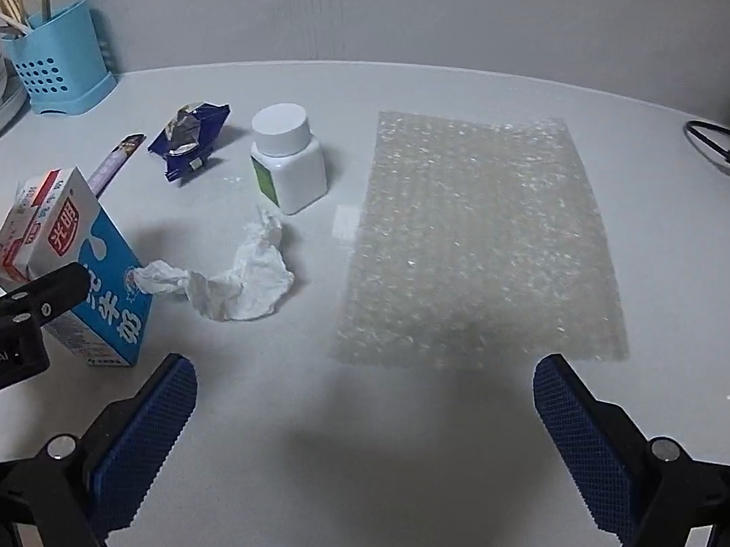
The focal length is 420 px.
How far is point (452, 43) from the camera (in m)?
0.404
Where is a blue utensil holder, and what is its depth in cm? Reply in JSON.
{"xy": [58, 60], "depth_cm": 36.8}
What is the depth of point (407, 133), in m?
0.351
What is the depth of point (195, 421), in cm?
20.4
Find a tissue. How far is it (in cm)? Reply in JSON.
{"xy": [250, 290], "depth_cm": 24.3}
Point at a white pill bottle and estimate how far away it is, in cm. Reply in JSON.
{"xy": [288, 158], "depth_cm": 26.3}
